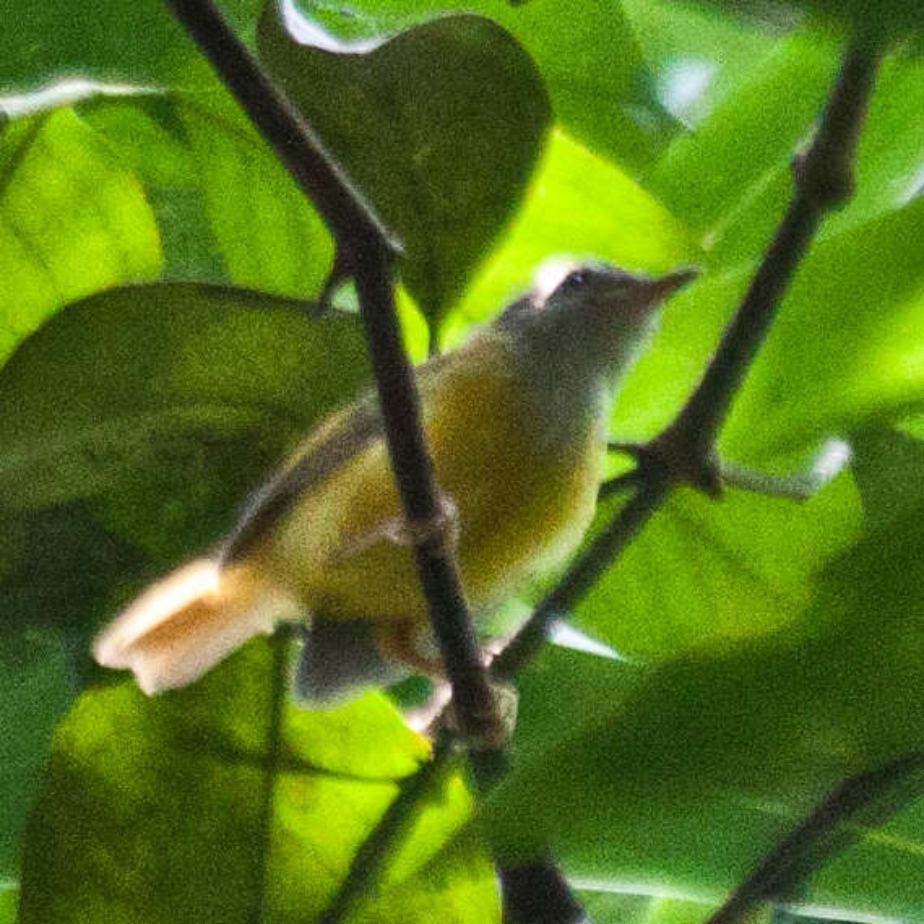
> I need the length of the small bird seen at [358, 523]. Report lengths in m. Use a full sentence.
Judging from the image, the small bird seen at [358, 523] is about 0.104 m long.
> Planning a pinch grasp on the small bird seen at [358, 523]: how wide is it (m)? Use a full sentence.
To fit around the small bird seen at [358, 523], the fingers should spread 0.037 m.
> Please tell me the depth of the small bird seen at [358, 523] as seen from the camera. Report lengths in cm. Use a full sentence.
The camera sees the small bird seen at [358, 523] at a depth of 32.7 cm.
